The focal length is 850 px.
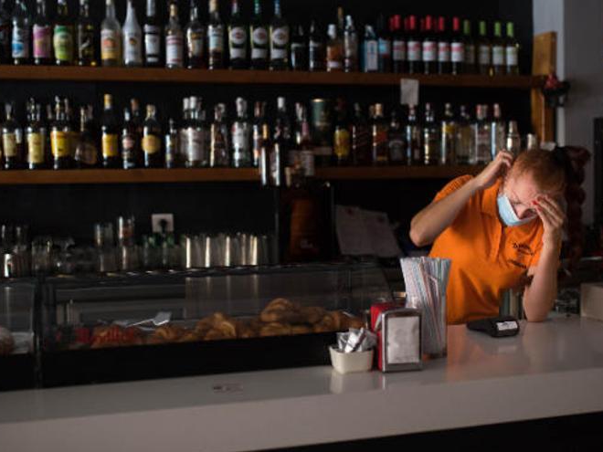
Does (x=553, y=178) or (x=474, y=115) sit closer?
(x=553, y=178)

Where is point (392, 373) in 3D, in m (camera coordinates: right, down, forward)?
(0.19, 0.31, 1.77)

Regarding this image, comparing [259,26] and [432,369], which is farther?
[259,26]

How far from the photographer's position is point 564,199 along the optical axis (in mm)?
2572

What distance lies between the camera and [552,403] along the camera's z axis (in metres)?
1.75

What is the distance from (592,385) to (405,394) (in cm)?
43

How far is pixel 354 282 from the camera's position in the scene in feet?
6.76

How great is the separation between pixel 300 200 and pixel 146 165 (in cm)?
66

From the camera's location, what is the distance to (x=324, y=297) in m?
2.05

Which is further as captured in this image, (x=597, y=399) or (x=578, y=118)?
(x=578, y=118)

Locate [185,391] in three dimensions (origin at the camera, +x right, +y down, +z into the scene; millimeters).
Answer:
(-227, 322, 1669)

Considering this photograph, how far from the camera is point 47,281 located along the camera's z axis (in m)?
1.86

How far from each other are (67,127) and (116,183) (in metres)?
0.41

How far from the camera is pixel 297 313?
6.42ft

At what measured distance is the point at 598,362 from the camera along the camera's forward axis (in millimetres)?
1837

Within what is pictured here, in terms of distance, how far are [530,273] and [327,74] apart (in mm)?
1593

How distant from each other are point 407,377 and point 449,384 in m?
0.10

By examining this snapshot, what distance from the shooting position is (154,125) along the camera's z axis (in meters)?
3.61

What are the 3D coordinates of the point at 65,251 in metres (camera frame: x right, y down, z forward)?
(-0.99, 0.11, 3.60)

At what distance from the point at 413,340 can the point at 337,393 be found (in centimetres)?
25

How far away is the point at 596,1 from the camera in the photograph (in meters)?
4.12

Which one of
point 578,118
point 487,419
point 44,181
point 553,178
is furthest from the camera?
point 578,118

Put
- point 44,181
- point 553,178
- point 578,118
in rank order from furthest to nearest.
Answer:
1. point 578,118
2. point 44,181
3. point 553,178
